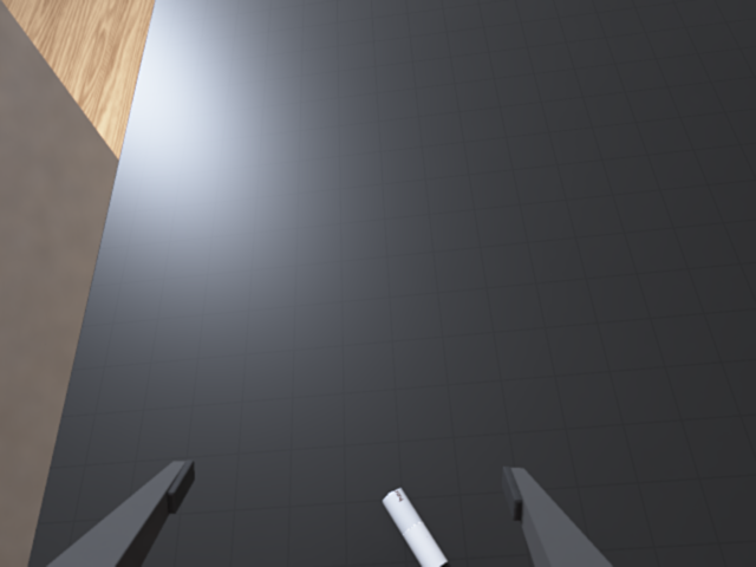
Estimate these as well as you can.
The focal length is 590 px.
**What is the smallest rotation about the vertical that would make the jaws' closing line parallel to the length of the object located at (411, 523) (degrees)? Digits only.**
56

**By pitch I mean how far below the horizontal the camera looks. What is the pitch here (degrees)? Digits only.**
60

